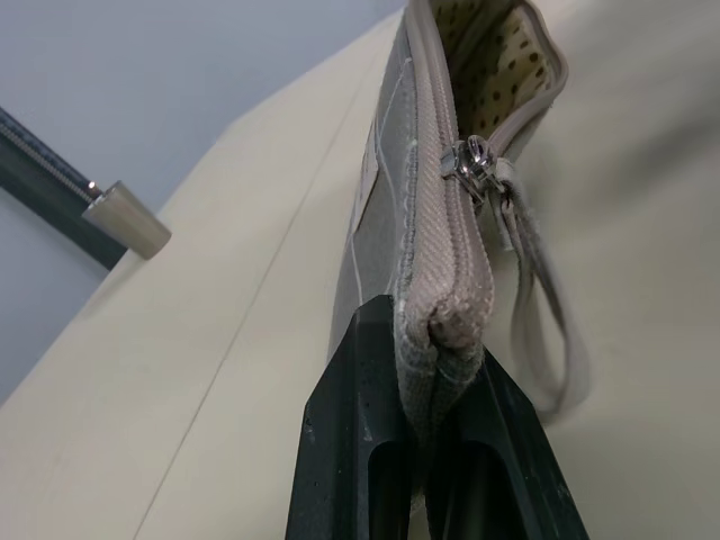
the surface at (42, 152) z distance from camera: 0.762 metres
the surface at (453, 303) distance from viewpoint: 0.057 metres
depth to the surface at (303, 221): 0.329 metres
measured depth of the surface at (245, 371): 0.240 metres
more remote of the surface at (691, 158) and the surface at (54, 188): the surface at (54, 188)
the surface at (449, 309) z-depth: 0.057 metres
